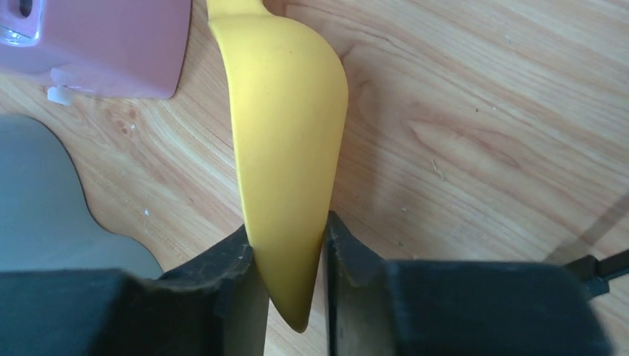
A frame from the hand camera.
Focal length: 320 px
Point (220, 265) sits 8.3 cm from the camera.
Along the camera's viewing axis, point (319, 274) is 15.5 cm out.
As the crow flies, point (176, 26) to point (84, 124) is 9.0 cm.
